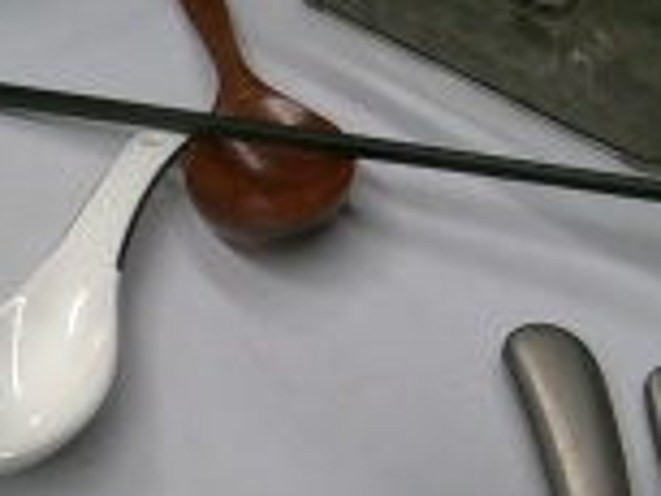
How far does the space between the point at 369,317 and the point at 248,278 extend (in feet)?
0.103

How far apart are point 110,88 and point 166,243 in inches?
3.16

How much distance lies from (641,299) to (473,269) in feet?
0.122

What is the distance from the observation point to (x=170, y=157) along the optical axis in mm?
240

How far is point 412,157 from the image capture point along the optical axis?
0.227 metres

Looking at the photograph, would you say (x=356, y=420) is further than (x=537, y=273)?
No

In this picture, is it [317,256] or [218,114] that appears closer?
[317,256]

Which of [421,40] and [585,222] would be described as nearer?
[585,222]

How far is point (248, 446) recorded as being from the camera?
18.3cm

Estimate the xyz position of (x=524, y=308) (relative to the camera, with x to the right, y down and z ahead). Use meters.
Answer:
(0.042, 0.014, 0.208)

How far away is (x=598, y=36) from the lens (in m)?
0.235

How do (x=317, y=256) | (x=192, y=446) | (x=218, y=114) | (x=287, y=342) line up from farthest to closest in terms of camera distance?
(x=218, y=114) → (x=317, y=256) → (x=287, y=342) → (x=192, y=446)

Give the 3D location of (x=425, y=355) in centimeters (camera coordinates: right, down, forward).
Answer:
(2.0, 2.3, 19.9)

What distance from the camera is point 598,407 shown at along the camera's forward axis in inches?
7.11

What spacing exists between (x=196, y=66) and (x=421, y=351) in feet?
0.459

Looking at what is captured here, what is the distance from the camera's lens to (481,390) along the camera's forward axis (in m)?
0.191

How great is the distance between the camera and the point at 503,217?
23.2 centimetres

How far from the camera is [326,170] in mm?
227

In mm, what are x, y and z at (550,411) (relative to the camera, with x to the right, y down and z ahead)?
(42, 32, 181)

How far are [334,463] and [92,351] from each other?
0.054 m

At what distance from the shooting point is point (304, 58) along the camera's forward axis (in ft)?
0.978

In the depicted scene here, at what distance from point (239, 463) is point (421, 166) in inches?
3.42

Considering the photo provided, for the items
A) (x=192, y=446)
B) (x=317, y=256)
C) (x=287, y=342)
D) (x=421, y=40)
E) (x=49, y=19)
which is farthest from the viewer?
(x=49, y=19)
